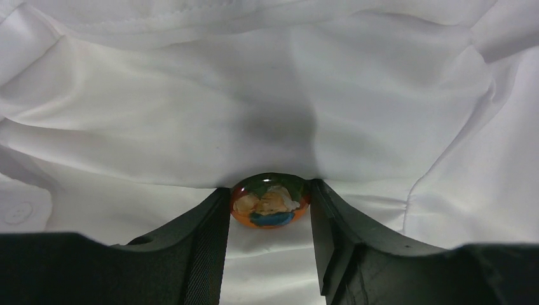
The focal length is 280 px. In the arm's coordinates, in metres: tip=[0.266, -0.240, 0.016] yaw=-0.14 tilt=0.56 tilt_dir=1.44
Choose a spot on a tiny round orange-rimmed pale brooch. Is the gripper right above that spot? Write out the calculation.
Tiny round orange-rimmed pale brooch: at (270, 198)
Spot straight below the gripper: (273, 188)
Offset right in the image ≈ -0.002 m
Offset up in the image ≈ 0.001 m
Image right, in the arm's axes = (cos(yaw), sin(yaw)) = (cos(-0.14), sin(-0.14)) = (0.990, -0.140)
Image up, in the arm's axes = (-sin(yaw), cos(yaw)) = (0.140, 0.990)
Move = offset right × image right + offset up × image up = -0.002 × (0.990, -0.140) + 0.001 × (0.140, 0.990) = (-0.002, 0.001) m
Target = tip + move = (0.266, -0.240) + (-0.002, 0.001) = (0.264, -0.239) m
Distance to move = √((-0.002)² + 0.001²) = 0.002 m
Lined up (within 0.02 m)? 0.002 < 0.02, so yes
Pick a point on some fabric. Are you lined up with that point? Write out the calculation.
Fabric: at (171, 98)
Spot straight below the gripper: (273, 188)
Offset right in the image ≈ -0.047 m
Offset up in the image ≈ 0.049 m
Image right, in the arm's axes = (cos(yaw), sin(yaw)) = (cos(-0.14), sin(-0.14)) = (0.990, -0.140)
Image up, in the arm's axes = (-sin(yaw), cos(yaw)) = (0.140, 0.990)
Move = offset right × image right + offset up × image up = -0.047 × (0.990, -0.140) + 0.049 × (0.140, 0.990) = (-0.040, 0.055) m
Target = tip + move = (0.266, -0.240) + (-0.040, 0.055) = (0.226, -0.185) m
Distance to move = √((-0.040)² + 0.055²) = 0.068 m
Lined up (within 0.02 m)? 0.068 ≥ 0.02, so no
